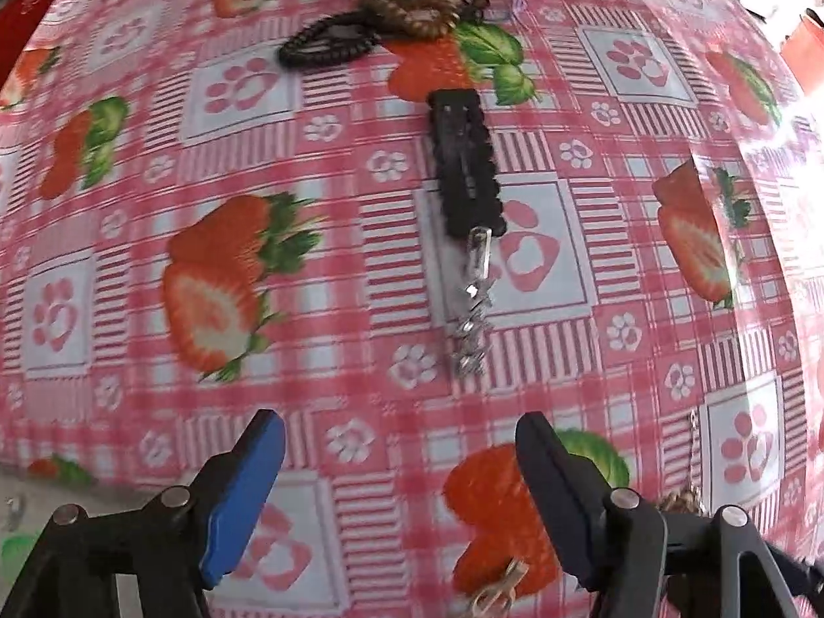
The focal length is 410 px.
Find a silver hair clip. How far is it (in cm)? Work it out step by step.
Location: (472, 328)
Edges: (466, 376), (485, 227)
Span in the image = √((485 - 466)² + (376 - 227)²) = 150 px
Actual span ≈ 6.5 cm
Depth = focal length · actual span / span in the image = 410 · 6.5 / 150 = 17.8 cm
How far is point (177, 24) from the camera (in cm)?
22.3
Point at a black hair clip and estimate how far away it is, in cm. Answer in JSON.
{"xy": [468, 185], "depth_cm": 17.7}
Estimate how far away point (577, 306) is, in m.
0.171
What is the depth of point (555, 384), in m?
0.164
